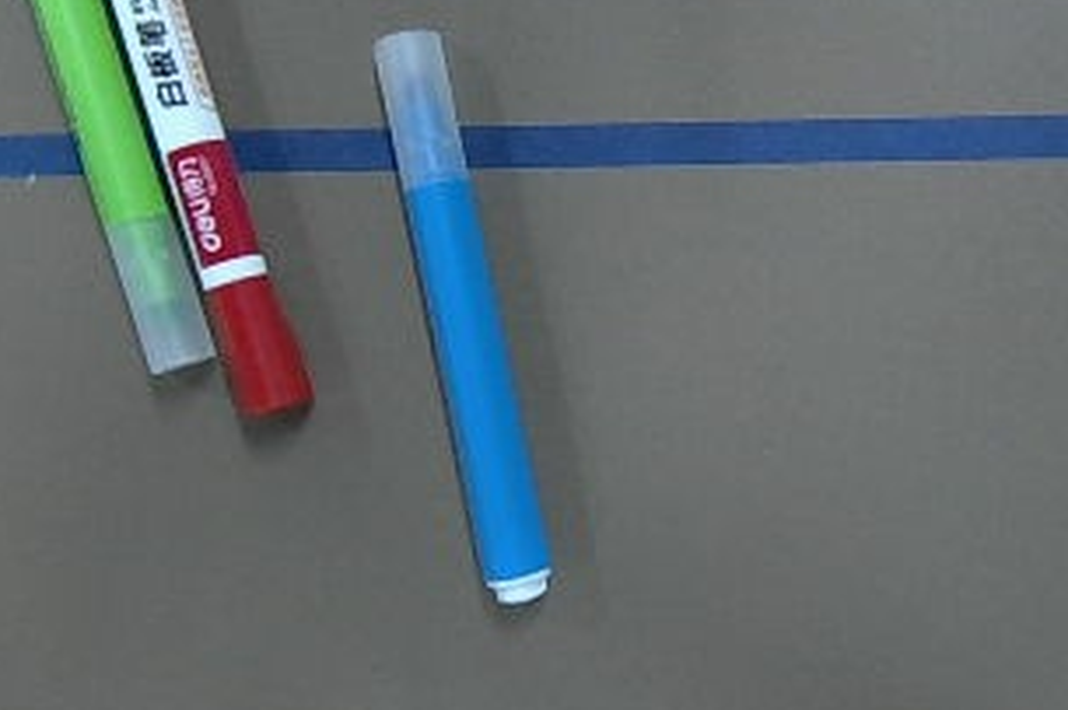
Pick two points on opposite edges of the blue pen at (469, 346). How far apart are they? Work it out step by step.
Real span ~ 13.4 cm
Edge pixels: (405, 32), (523, 604)
Span in pixels = sqrt((523 - 405)**2 + (604 - 32)**2) = 584 px
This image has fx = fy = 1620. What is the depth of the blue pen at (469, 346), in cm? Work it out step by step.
Depth = focal length * real span / span in pixels = 1620 * 13.4 / 584 = 37.2 cm
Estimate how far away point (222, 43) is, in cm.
38.4
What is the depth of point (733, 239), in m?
0.378
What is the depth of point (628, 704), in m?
0.380
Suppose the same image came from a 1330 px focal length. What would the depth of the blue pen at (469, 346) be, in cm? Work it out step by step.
Depth = focal length * real span / span in pixels = 1330 * 13.4 / 584 = 30.5 cm
